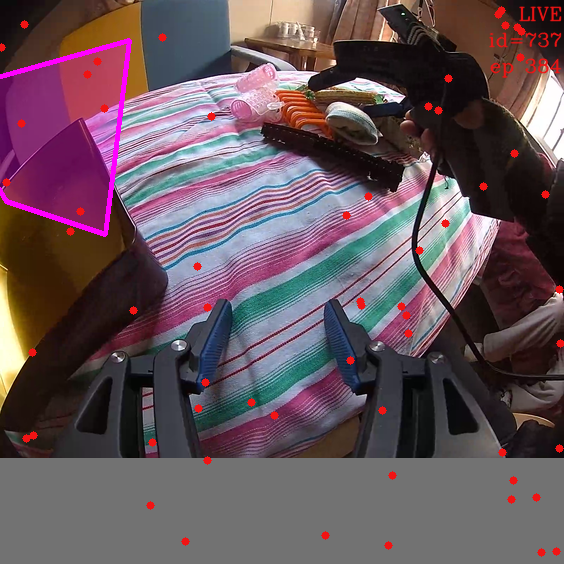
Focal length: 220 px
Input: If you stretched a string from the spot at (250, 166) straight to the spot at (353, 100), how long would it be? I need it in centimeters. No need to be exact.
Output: 17
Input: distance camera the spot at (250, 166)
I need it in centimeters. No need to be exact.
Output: 19
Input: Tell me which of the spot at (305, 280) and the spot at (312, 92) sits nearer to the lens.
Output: spot at (305, 280)
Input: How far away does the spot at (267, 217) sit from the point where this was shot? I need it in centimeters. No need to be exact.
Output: 16
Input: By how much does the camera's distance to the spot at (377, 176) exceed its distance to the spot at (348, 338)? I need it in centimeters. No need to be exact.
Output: 11
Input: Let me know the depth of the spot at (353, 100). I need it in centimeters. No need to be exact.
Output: 22
